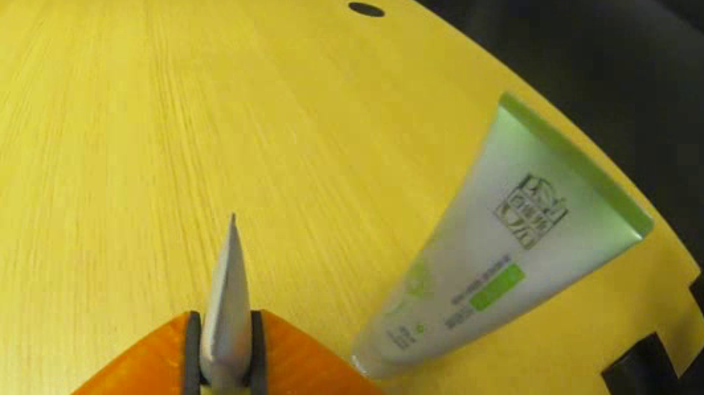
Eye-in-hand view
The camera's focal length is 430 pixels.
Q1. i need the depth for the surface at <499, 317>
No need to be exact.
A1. I'd say 12cm.

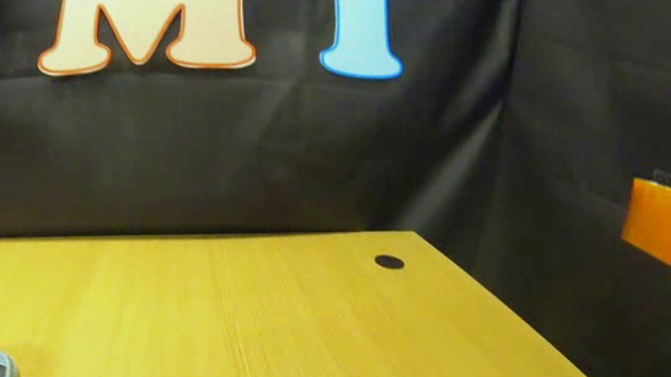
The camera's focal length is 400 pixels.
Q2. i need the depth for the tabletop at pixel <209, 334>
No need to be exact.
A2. I'd say 41cm.

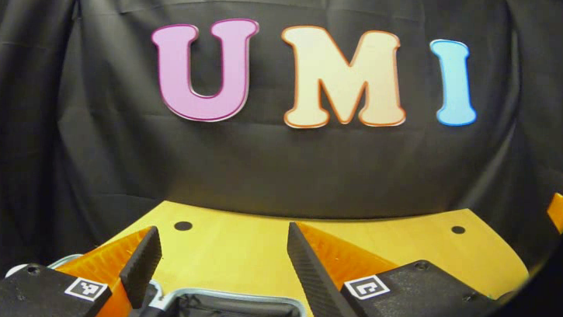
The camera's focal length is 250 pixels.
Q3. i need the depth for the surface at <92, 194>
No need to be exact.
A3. I'd say 72cm.

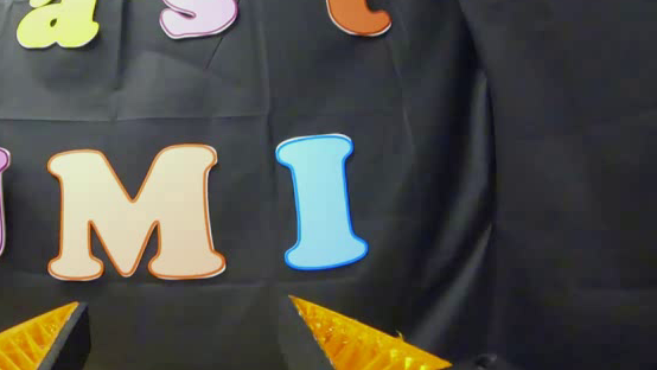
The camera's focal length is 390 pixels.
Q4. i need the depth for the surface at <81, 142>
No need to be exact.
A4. I'd say 65cm.

